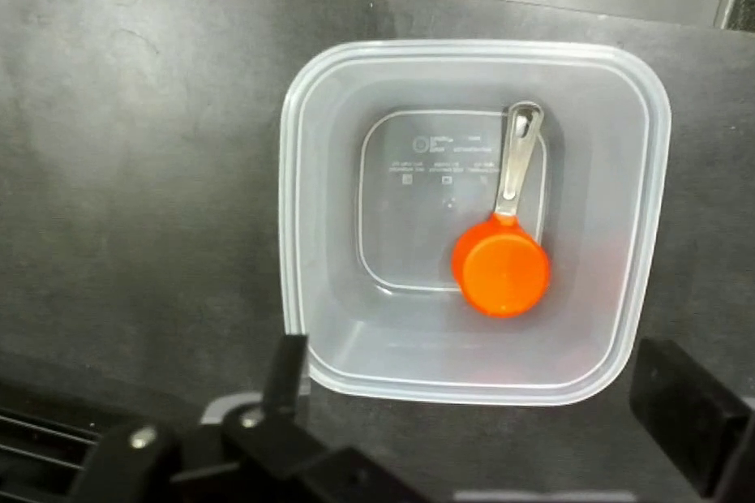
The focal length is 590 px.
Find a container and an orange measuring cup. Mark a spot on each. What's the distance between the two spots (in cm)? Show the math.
Container: pixel (397, 102), depth ≈ 35.2 cm
Orange measuring cup: pixel (498, 260), depth ≈ 33.7 cm
Difference across the image ≈ 11.0 cm
Depth difference = 35.2 - 33.7 = 1.5 cm
Distance = √(difference across the image² + depth difference²) = √(11.0² + 1.5²) = 11.1 cm
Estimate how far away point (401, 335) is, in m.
0.389
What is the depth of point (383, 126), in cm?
35.6
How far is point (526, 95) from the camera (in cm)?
33.2
